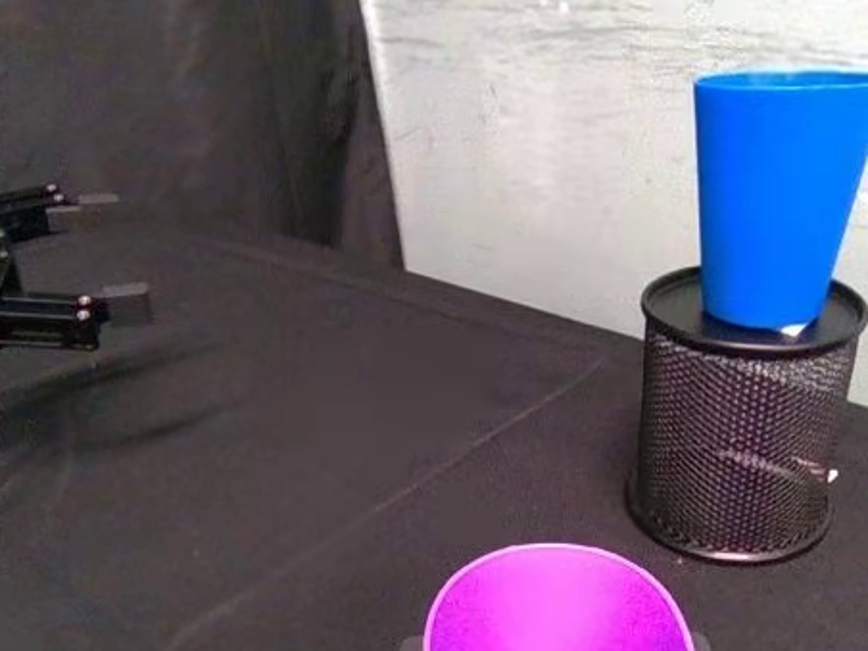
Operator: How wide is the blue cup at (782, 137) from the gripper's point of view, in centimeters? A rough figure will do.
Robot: 5 cm
